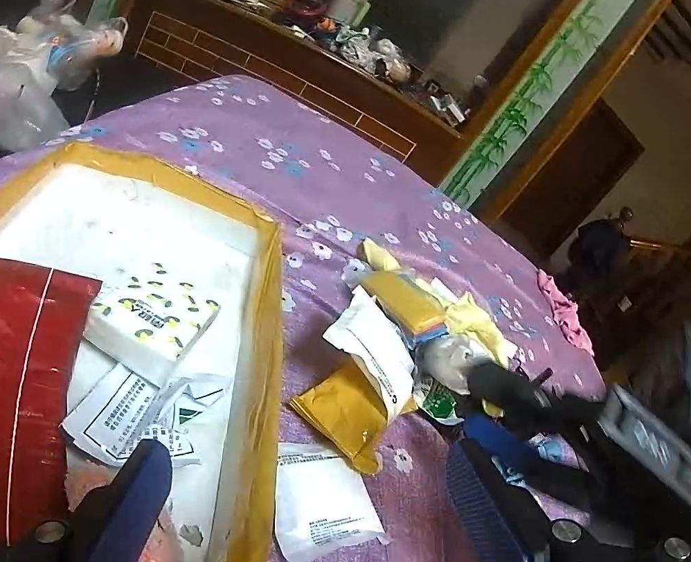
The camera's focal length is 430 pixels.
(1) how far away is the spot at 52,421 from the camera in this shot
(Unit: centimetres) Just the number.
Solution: 13.8
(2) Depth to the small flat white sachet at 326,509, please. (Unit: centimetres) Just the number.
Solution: 21.0
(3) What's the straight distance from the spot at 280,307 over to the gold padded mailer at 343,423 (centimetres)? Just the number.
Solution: 7.8
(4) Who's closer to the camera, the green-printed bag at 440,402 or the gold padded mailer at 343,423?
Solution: gold padded mailer
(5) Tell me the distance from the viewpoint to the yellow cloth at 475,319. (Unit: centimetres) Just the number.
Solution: 35.9
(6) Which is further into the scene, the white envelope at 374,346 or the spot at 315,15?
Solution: spot at 315,15
